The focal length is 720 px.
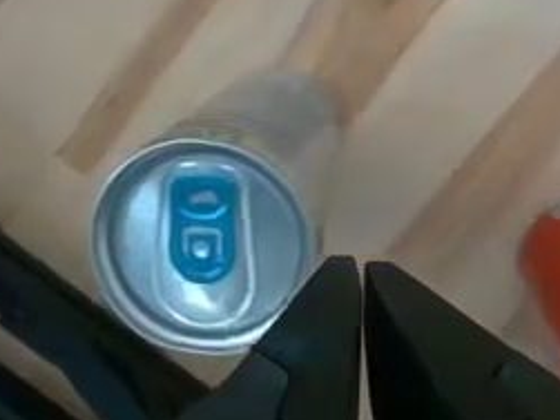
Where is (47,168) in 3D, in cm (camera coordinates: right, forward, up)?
(-9.8, 30.6, 1.8)

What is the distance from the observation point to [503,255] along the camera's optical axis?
29.3 centimetres

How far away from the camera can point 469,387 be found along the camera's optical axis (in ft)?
0.220

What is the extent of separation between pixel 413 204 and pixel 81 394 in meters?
0.156

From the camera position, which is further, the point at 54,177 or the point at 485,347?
the point at 54,177

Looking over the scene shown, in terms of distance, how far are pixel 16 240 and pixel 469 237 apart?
193 millimetres

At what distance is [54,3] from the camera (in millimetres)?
284

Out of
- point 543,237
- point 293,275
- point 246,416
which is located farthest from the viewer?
point 543,237

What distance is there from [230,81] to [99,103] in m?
0.056

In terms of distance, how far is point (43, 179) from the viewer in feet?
1.010

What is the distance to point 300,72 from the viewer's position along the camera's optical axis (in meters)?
0.281

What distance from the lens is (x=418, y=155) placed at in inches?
11.23

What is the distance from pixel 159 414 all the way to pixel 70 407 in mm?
55

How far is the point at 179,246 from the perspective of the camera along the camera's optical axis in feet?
0.536

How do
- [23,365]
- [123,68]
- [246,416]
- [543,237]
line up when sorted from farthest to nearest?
[23,365], [123,68], [543,237], [246,416]

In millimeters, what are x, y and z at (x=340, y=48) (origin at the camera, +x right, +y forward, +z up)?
(23, 276, 63)

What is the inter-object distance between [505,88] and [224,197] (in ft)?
0.513

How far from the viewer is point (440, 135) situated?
0.924 feet

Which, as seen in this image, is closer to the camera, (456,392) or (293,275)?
(456,392)

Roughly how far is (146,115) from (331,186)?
0.081m

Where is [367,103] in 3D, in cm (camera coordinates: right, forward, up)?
(3.4, 28.2, 4.2)

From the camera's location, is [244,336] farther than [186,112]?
No

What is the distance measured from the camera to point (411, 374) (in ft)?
0.248
